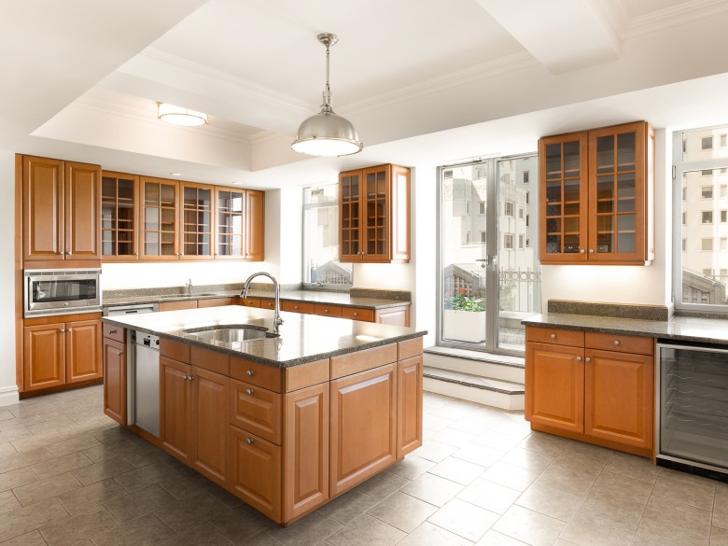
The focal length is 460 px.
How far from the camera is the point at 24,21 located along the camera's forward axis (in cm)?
219

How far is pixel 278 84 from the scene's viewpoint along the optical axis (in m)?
3.74

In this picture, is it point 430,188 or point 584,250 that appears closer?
point 584,250

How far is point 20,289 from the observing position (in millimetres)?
4754

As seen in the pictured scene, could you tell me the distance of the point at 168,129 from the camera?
503 centimetres

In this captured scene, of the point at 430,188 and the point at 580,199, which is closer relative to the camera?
the point at 580,199

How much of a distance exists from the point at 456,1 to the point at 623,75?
1.16m

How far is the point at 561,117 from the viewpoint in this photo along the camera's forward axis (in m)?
3.28

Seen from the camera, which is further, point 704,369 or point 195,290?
point 195,290

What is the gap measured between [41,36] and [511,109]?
284 centimetres

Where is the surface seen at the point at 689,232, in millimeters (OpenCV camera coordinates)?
(2724, -336, 3669)

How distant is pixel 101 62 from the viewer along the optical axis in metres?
2.61

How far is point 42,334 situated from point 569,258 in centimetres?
517

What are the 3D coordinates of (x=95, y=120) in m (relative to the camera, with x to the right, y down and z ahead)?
(-2.53, -1.45, 4.46)

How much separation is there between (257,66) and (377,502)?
121 inches

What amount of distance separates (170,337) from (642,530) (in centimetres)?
293

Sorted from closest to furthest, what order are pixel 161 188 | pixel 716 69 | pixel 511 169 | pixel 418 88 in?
pixel 716 69
pixel 418 88
pixel 511 169
pixel 161 188

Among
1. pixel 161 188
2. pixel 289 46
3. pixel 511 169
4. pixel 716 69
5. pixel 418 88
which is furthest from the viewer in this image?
pixel 161 188

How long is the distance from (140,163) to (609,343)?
16.4 ft

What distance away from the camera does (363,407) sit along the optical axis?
2728 millimetres

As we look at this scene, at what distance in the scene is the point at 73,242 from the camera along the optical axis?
16.7 ft

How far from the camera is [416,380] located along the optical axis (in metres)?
3.12

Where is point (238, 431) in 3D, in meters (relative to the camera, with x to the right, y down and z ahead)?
(-0.69, 0.88, 2.58)
